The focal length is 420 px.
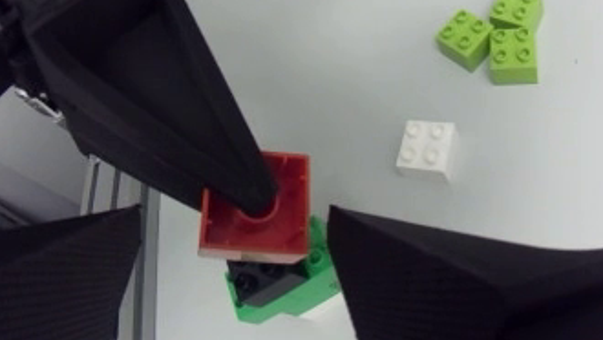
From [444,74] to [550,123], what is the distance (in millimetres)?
86

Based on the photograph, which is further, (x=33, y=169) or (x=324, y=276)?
(x=33, y=169)

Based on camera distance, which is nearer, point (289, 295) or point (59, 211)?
point (289, 295)

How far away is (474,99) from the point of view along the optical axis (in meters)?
0.255

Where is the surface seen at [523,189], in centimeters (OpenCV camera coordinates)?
(12.9, 1.5, 21.7)

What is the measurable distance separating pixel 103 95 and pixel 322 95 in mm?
240

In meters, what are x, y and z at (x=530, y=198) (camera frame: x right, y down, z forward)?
(0.132, 0.020, 0.213)

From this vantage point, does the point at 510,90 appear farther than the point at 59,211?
No

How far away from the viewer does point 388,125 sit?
0.932 feet

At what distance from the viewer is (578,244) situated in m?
0.187

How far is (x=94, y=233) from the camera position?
0.279ft

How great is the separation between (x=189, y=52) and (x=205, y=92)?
0.51 inches

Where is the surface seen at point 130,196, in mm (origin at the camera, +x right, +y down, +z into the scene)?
(-148, 26, 343)

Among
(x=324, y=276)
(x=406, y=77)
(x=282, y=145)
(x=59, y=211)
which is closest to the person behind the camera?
(x=324, y=276)

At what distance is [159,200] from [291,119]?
0.148 metres

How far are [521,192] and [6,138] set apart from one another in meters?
1.368

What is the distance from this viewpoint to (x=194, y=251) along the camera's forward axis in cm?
32.6

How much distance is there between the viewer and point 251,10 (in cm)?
43.1

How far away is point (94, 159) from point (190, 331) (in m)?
0.216

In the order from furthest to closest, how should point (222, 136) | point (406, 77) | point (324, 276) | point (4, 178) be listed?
point (4, 178), point (406, 77), point (324, 276), point (222, 136)

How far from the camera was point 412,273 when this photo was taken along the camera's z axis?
7.8cm

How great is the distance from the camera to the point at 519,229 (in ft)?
0.689

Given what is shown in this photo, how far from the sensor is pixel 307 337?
0.249m
